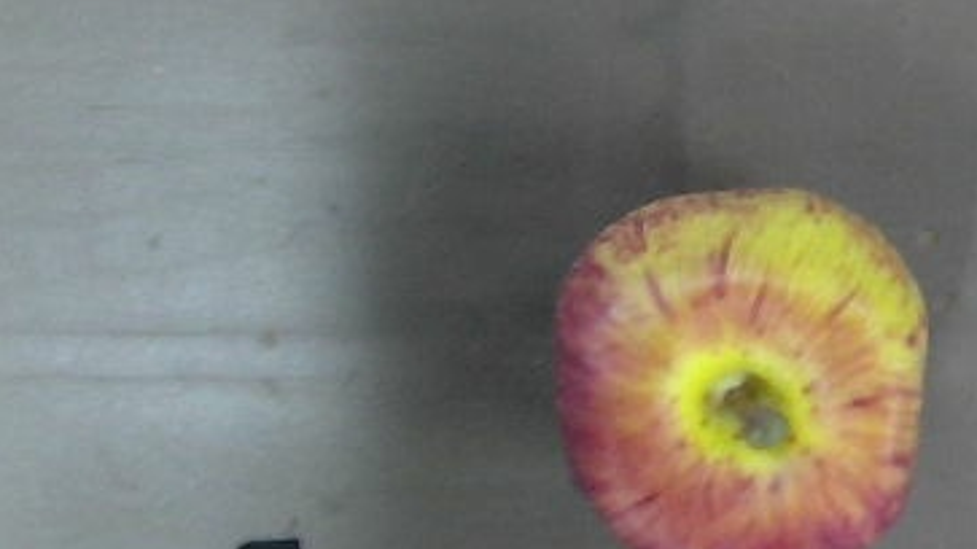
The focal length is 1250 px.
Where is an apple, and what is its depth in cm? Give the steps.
Position in the image: (741, 326)
Edge pixels: (558, 388), (921, 388)
Apparent span = 921 - 558 = 363 px
Physical span ≈ 5.8 cm
Distance = focal length · physical span / apparent span = 1250 · 5.8 / 363 = 20.0 cm
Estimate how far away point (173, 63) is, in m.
0.256
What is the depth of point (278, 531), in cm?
27.1
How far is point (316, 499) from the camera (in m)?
0.270
